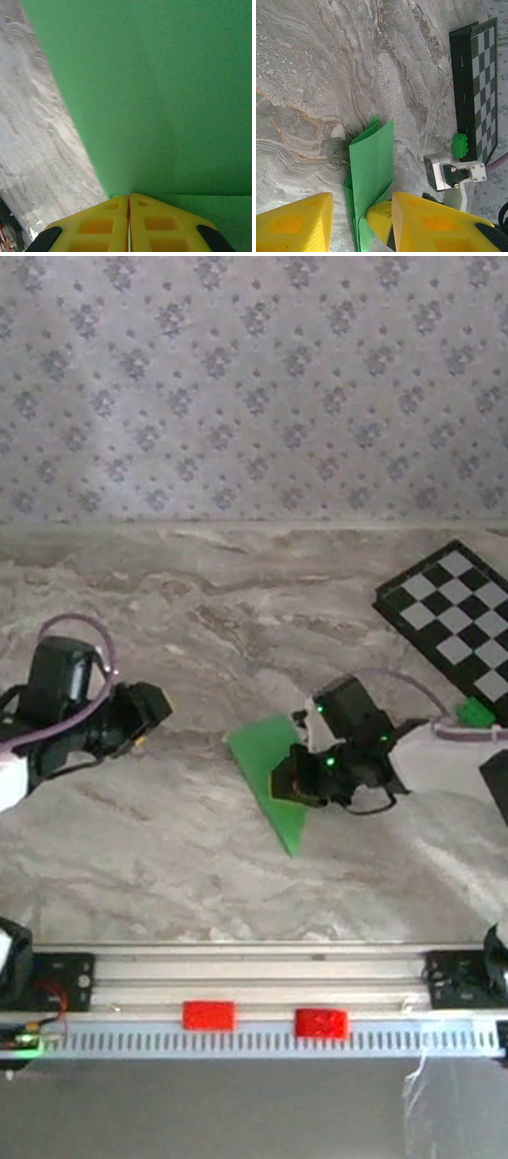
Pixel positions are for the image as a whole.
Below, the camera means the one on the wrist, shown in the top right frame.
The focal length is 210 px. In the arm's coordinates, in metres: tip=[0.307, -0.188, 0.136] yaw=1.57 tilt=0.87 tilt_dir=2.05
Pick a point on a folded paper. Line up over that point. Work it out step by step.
Folded paper: at (370, 162)
Spot straight below the gripper: (261, 159)
Error right in the picture: about 0.126 m
Error up in the picture: about -0.025 m
Picture right, in the arm's axes = (cos(yaw), sin(yaw)) = (cos(1.57), sin(1.57)) = (0.001, 1.000)
Picture up, in the arm's axes = (-sin(yaw), cos(yaw)) = (-1.000, 0.001)
Move = error right * picture right + error up * picture up = 0.126 * (0.001, 1.000) + (-0.025) * (-1.000, 0.001) = (0.025, 0.126) m
Target = tip + move = (0.307, -0.188) + (0.025, 0.126) = (0.332, -0.062) m
Distance to move = sqrt(0.025^2 + 0.126^2) = 0.128 m
Lined up to begin with (within 0.02 m)? 0.128 >= 0.02, so no
